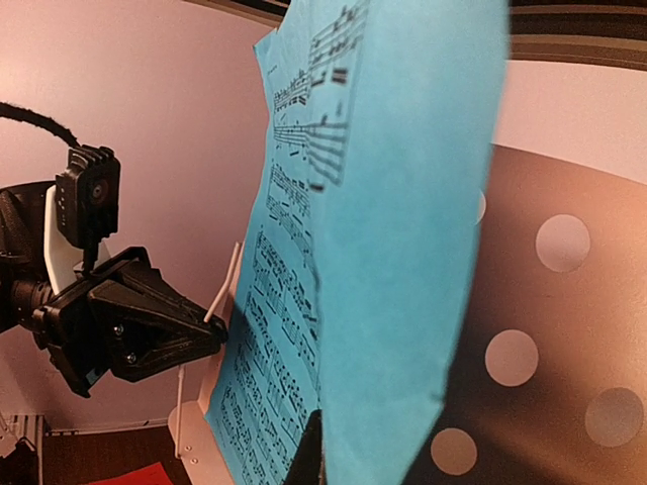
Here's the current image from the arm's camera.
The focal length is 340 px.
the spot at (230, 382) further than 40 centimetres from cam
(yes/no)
No

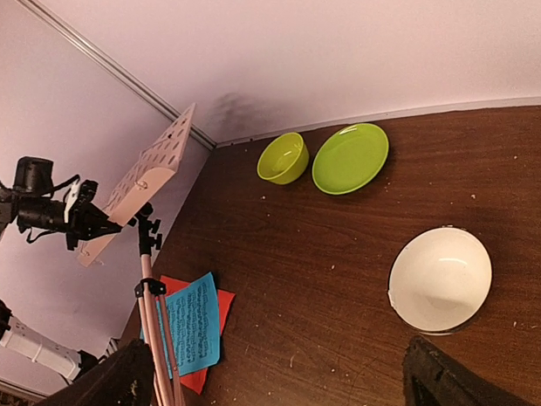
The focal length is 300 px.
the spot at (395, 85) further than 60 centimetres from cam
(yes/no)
No

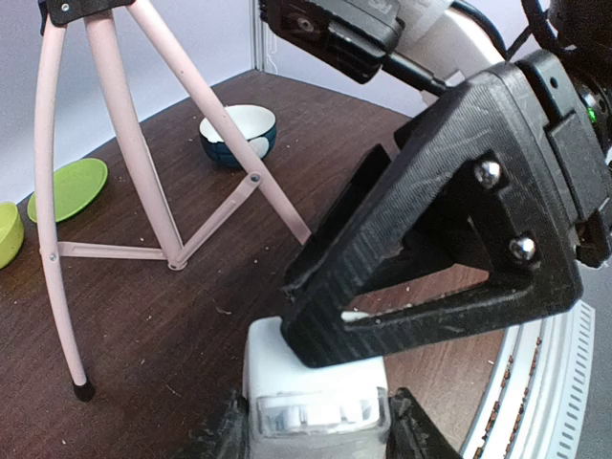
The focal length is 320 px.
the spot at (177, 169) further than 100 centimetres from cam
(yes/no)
No

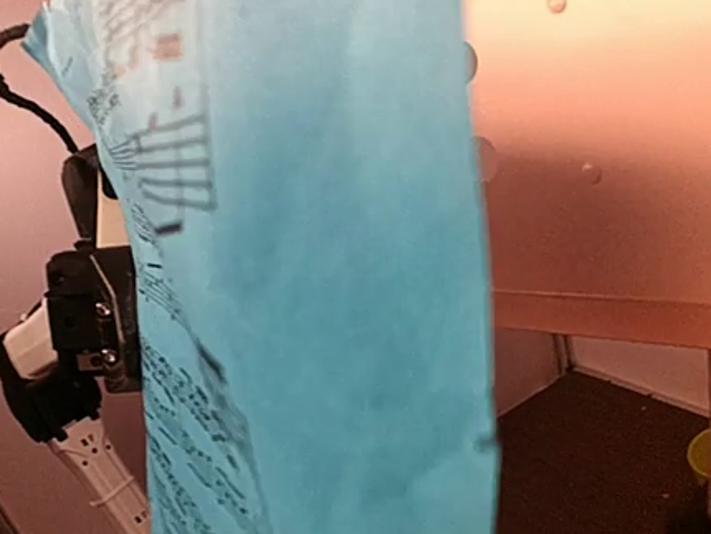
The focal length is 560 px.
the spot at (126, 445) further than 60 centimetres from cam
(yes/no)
Yes

